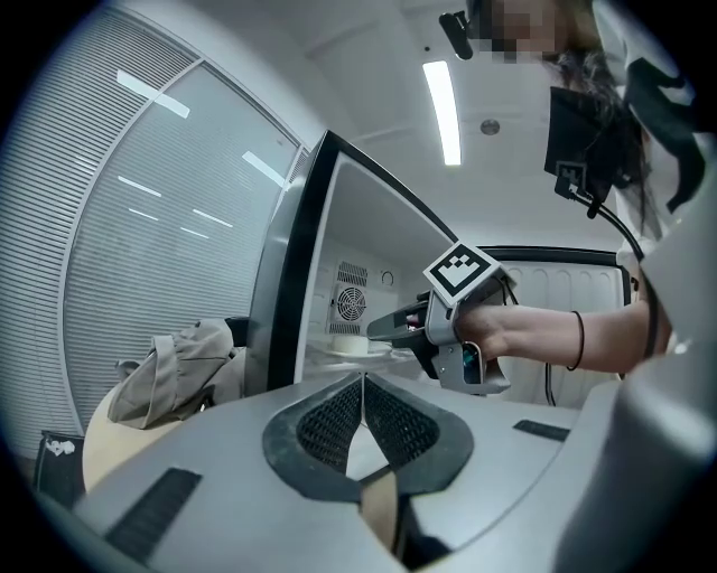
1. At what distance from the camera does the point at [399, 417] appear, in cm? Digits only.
7
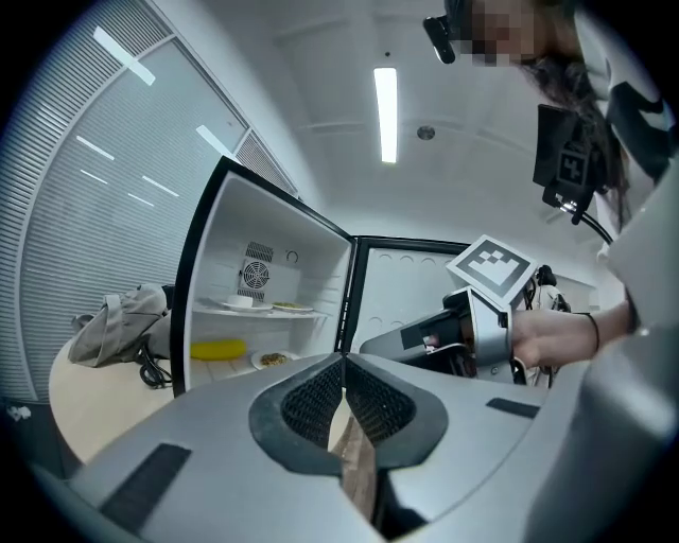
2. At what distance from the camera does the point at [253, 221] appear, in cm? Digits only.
40
